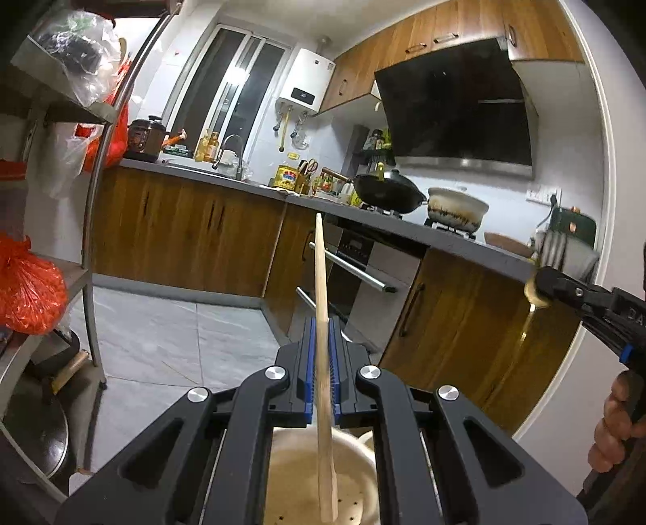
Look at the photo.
What's nearer the camera in this picture, the spot at pixel (429, 306) or the spot at pixel (109, 272)? Tell me briefly.
Answer:
Closer: the spot at pixel (429, 306)
Please estimate how far the spot at pixel (352, 327) lies from the spot at pixel (109, 272). Give it in millimeters. Tell me briefly.
Answer:
roughly 1428 millimeters
If I'm looking through this camera, how far away is the spot at pixel (352, 327)? Give it in millimeters. Tell me briefly.
Answer:
Around 812 millimeters.
What's the camera depth reading for the spot at pixel (494, 219)? Give it in millimeters. Answer in a sentence.
Answer:
It's roughly 916 millimeters from the lens.
For this image, determine the depth of the spot at pixel (131, 164). Give it in millimeters. Tell me briefly.
Answer:
Roughly 987 millimeters.
